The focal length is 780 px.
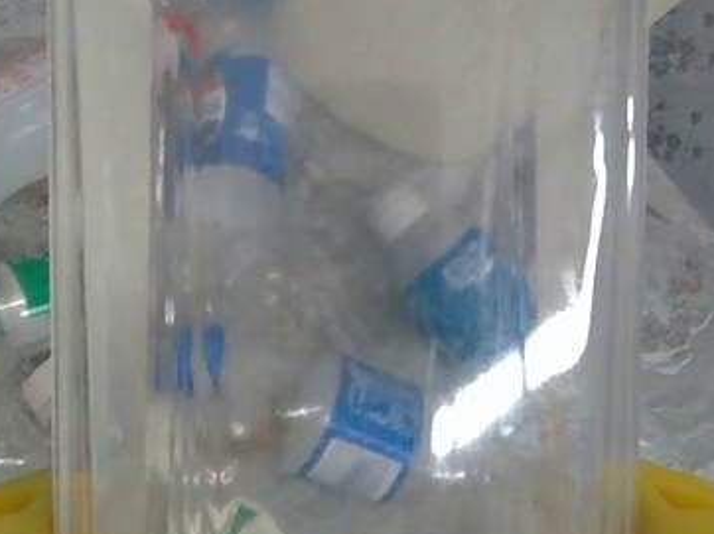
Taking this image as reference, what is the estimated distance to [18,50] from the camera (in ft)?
1.320

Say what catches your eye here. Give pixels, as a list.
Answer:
- clear plastic bottle (340, 138)

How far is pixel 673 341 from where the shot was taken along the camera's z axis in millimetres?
550

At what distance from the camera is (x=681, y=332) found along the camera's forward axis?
56.0 cm

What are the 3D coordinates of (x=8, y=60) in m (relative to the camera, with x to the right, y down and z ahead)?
(-0.185, -0.110, 0.396)

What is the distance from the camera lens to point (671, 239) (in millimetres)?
609

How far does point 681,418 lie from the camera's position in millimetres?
515

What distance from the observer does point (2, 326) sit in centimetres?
32.8

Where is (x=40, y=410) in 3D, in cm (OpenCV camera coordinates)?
(-13.1, 6.0, 32.0)

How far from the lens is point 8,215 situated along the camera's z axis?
0.357 meters

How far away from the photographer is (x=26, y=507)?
79 mm
